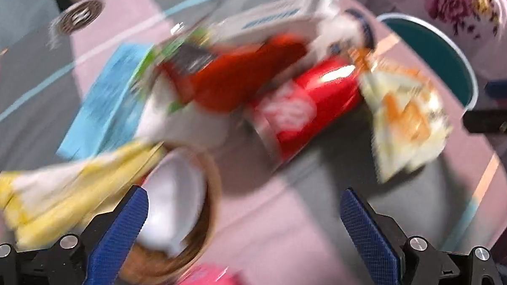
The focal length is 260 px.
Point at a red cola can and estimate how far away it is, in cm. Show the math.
Location: (292, 114)
Edges: (292, 80), (323, 128)
Size in the image = √((323 − 292)² + (128 − 80)²) = 57 px
Physical size ≈ 4.1 cm
Distance from the camera = focal length × physical size / size in the image = 260 × 4.1 / 57 = 18.7 cm
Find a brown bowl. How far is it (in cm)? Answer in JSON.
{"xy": [145, 267], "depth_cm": 14.3}
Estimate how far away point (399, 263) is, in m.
0.061
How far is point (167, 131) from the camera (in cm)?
22.0
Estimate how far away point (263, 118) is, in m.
0.168
